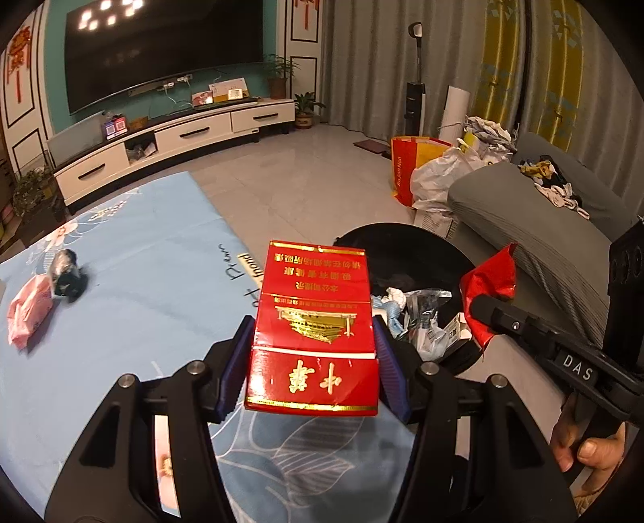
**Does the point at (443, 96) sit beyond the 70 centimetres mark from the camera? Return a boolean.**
true

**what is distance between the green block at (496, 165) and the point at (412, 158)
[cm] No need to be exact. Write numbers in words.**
green block not found

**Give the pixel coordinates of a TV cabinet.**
(181, 141)

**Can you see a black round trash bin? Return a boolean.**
true

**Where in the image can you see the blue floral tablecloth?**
(141, 282)

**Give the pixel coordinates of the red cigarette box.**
(314, 322)

